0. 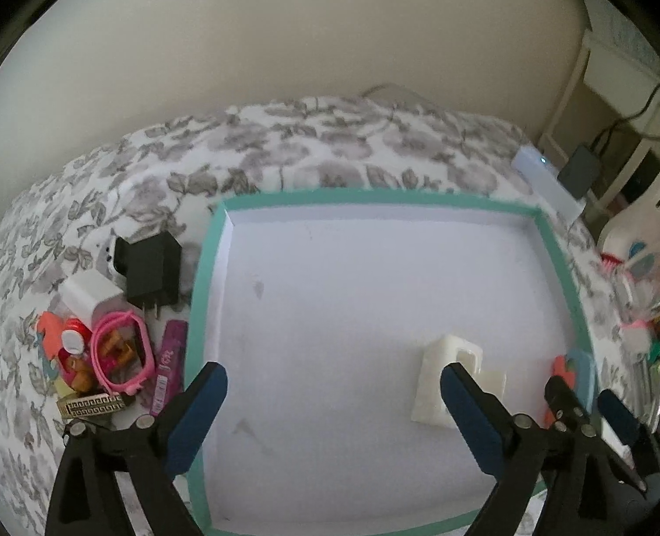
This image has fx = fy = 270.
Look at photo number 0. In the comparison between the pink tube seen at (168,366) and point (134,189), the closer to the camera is the pink tube seen at (168,366).
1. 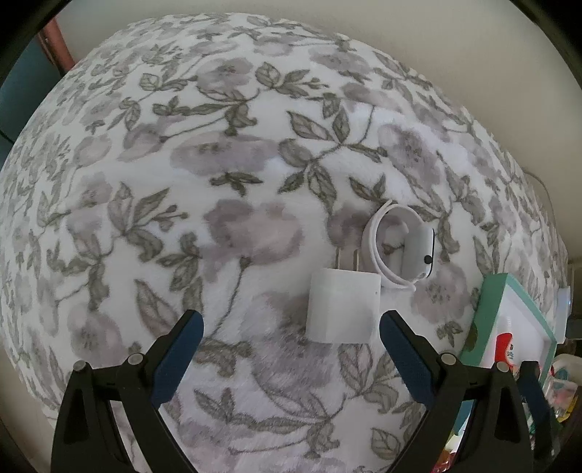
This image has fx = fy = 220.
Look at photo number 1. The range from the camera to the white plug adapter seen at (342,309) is 5 inches.
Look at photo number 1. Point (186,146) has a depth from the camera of 6 inches.
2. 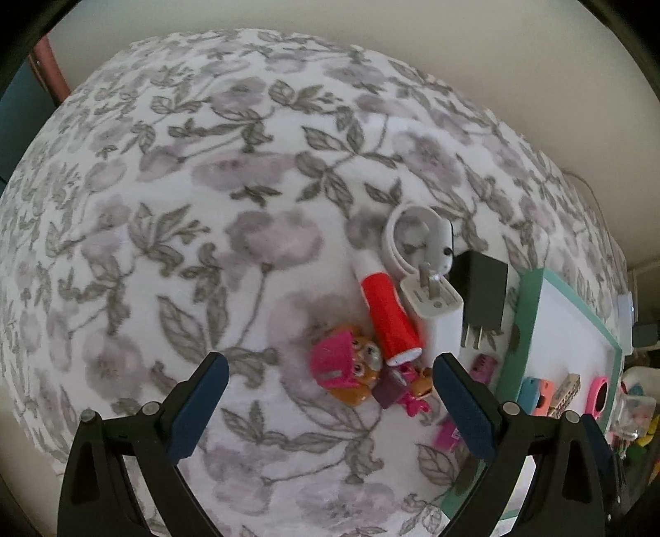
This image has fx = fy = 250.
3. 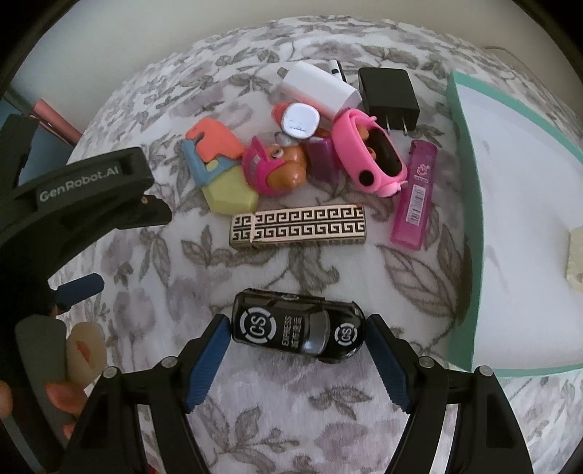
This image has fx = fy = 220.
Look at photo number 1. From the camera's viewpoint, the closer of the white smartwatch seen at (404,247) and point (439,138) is the white smartwatch seen at (404,247).
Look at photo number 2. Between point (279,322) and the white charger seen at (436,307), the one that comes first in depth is the white charger seen at (436,307).
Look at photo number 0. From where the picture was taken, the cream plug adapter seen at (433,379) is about 5 inches away.
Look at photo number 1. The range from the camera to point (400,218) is 6 inches.
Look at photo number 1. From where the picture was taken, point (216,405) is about 5 inches away.
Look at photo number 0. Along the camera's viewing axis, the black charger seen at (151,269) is 7 inches out.
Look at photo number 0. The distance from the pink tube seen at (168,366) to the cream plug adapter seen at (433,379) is 7 inches.
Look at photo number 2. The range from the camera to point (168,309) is 6 inches.
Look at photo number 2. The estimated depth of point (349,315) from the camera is 7 inches.
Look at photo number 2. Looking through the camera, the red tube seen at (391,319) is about 5 inches away.
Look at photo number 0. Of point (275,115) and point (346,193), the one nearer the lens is point (346,193).
